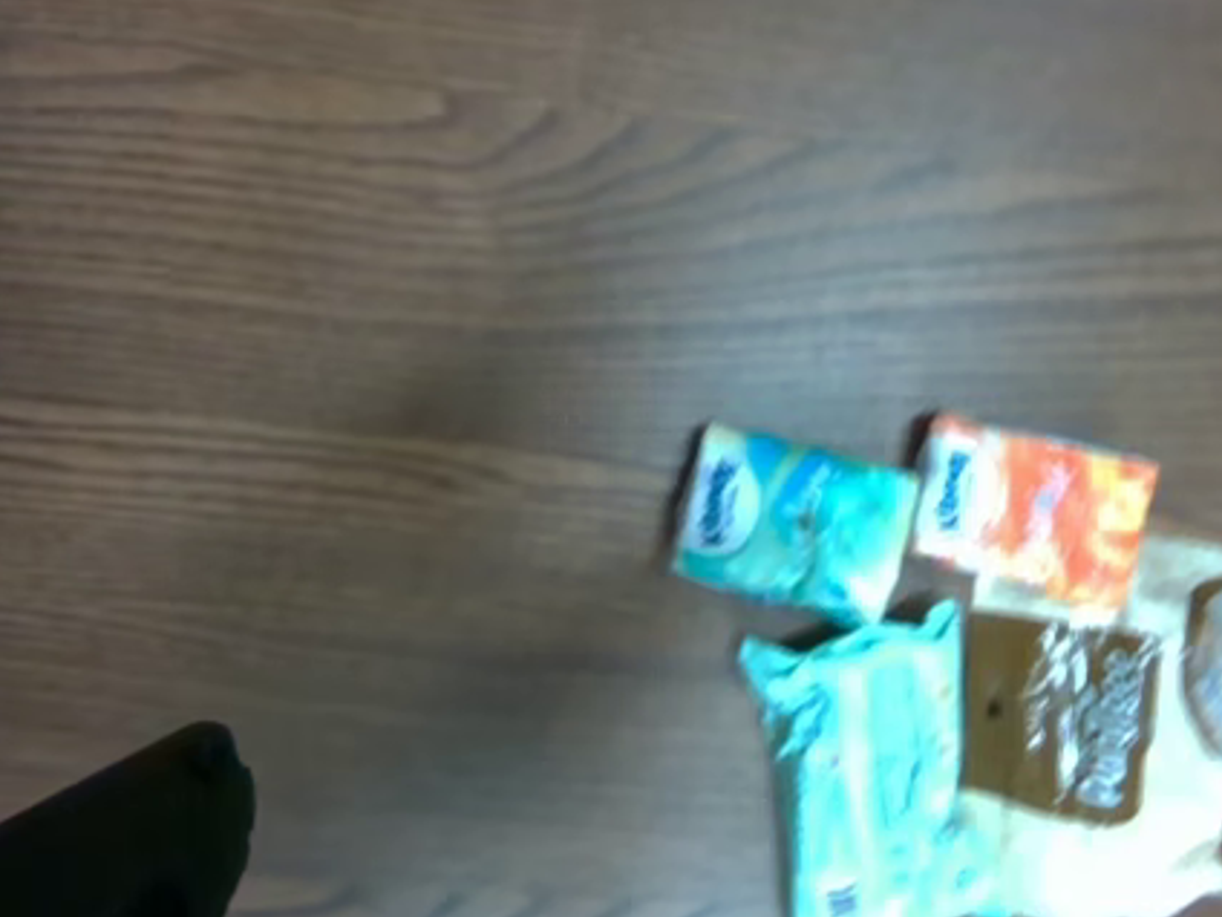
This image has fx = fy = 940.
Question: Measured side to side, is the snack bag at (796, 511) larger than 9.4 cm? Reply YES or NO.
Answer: NO

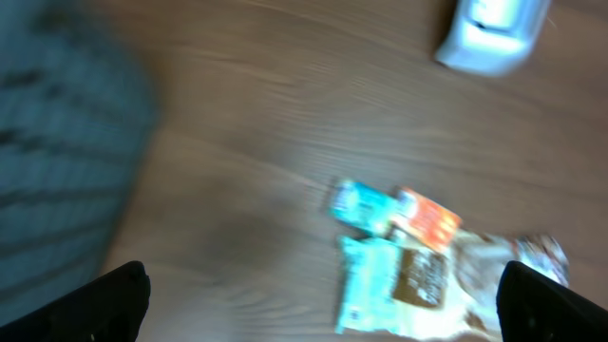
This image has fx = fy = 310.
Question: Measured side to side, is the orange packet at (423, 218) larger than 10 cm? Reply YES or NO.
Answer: NO

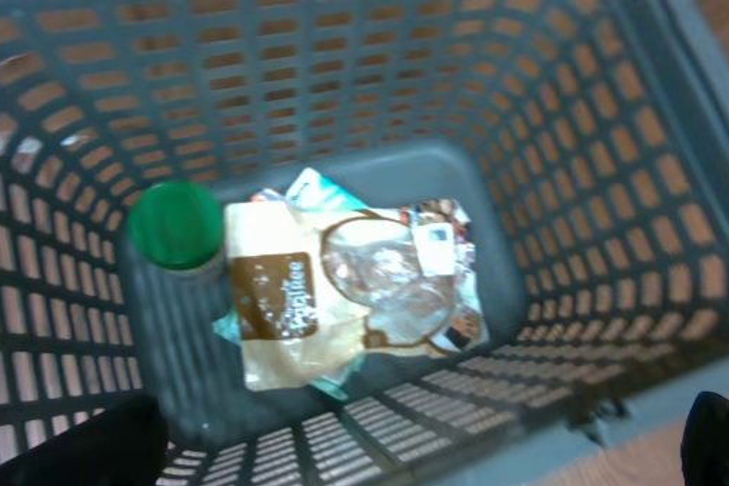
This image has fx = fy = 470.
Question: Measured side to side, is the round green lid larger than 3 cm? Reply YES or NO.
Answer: YES

